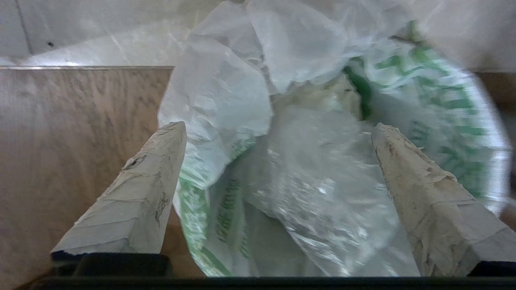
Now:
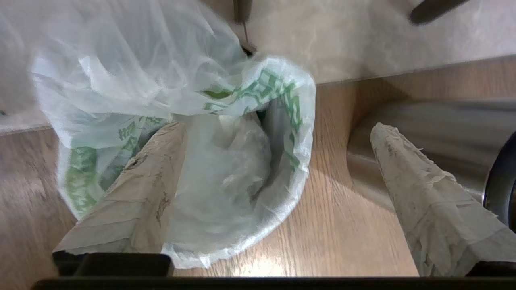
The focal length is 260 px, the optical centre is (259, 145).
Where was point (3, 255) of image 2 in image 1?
[57, 189]
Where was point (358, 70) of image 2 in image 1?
[479, 59]
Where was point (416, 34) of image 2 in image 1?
out of view
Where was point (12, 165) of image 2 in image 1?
[63, 104]
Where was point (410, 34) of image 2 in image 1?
out of view
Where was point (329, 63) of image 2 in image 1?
[446, 44]
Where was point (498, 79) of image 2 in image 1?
out of view
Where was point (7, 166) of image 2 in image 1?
[57, 105]
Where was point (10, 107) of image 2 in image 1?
[59, 38]
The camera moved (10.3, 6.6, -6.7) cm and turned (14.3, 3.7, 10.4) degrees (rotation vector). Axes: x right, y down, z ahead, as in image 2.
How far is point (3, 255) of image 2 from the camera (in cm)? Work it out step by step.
Match in image 1: (57, 189)
Lens distortion: small
Corrected for the turn = (57, 189) rotated by (-14.3, -3.7, -10.4) degrees = (25, 310)
Shift in y = 310 - 255 = 55 px
Pixels from centre = 310 - 145 = 165 px
Depth = (focal length · move down - pixels from centre · move ahead) / shift = (260 · 6.6 - 165 · (-6.7)) / 55 = (1716 - (-1105.5)) / 55 = 2821.5 / 55 = 51.3 cm
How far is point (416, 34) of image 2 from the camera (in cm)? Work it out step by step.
Match in image 1: out of view, so can't triangulate
Depth ≈ 53.0 cm
